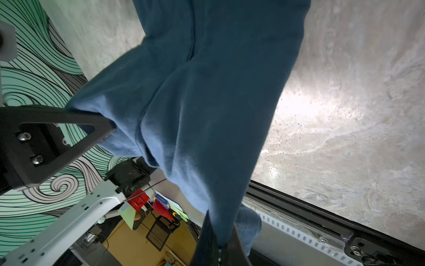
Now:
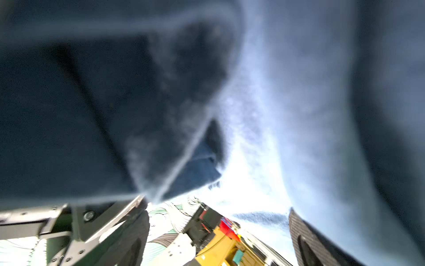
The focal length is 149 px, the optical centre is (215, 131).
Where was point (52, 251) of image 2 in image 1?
out of view
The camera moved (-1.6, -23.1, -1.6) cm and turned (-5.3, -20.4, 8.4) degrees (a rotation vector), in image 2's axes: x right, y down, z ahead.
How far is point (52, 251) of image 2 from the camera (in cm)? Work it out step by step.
Same point in image 1: out of view, so can't triangulate
Depth by eye ≈ 20.8 cm
